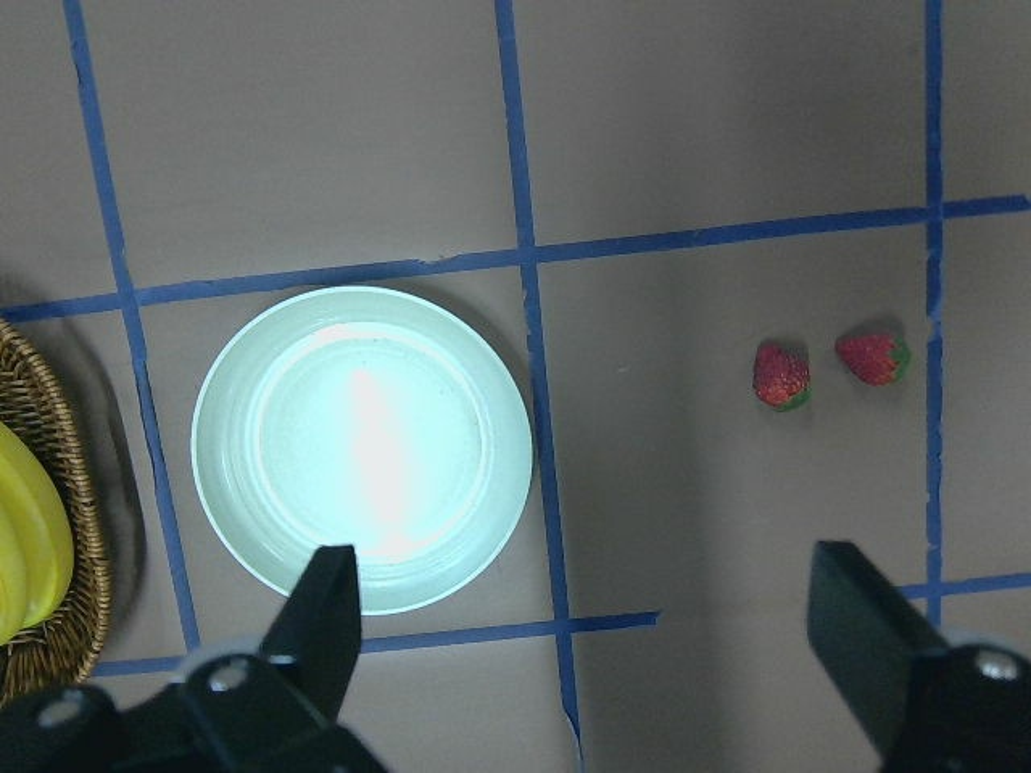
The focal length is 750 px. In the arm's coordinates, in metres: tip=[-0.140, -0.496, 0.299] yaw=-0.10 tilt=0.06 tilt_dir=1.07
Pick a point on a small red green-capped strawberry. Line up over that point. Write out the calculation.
Small red green-capped strawberry: at (778, 377)
Where the gripper would land: (547, 374)
Error right in the image: about 0.132 m
Error up in the image: about -0.001 m
Image right, in the arm's axes = (cos(yaw), sin(yaw)) = (cos(-0.10), sin(-0.10)) = (0.995, -0.100)
Image up, in the arm's axes = (-sin(yaw), cos(yaw)) = (0.100, 0.995)
Move = error right * image right + error up * image up = 0.132 * (0.995, -0.100) + (-0.001) * (0.100, 0.995) = (0.131, -0.014) m
Target = tip + move = (-0.140, -0.496) + (0.131, -0.014) = (-0.009, -0.510) m
Distance to move = sqrt(0.131^2 + (-0.014)^2) = 0.132 m
Lined up already (within 0.02 m)? 0.132 >= 0.02, so no
